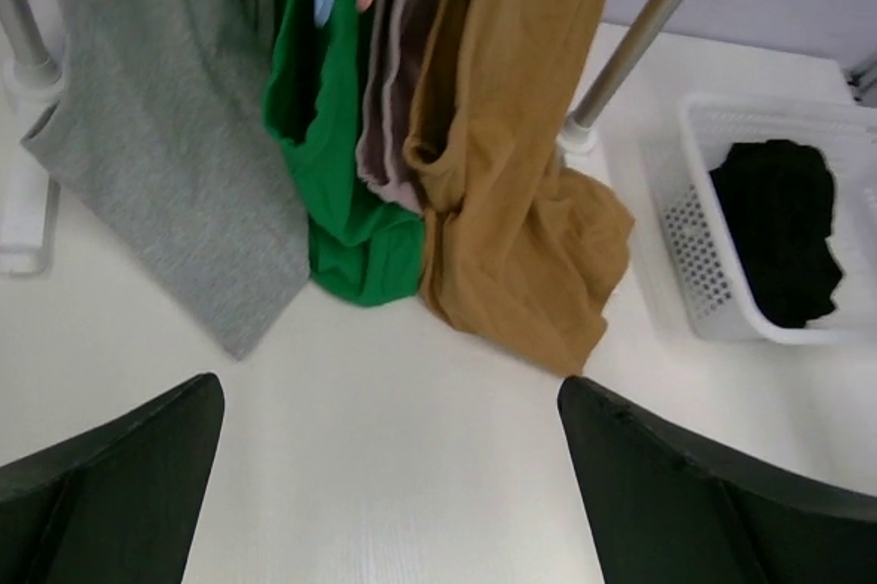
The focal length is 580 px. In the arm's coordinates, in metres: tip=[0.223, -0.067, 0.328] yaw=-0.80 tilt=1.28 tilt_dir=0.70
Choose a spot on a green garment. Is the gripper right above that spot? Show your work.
Green garment: pixel (366, 241)
Where the gripper would land: (299, 501)
Error right in the picture: about 0.037 m
Error up in the picture: about 0.210 m
Picture right, in the arm's axes = (cos(yaw), sin(yaw)) = (cos(-0.80), sin(-0.80)) = (0.697, -0.717)
Picture up, in the arm's axes = (-sin(yaw), cos(yaw)) = (0.717, 0.697)
Move = error right * picture right + error up * picture up = 0.037 * (0.697, -0.717) + 0.210 * (0.717, 0.697) = (0.176, 0.120) m
New position = tip + move = (0.223, -0.067) + (0.176, 0.120) = (0.399, 0.053) m
Distance to move = sqrt(0.176^2 + 0.120^2) = 0.213 m
Lined up (within 0.02 m)? 0.213 >= 0.02, so no
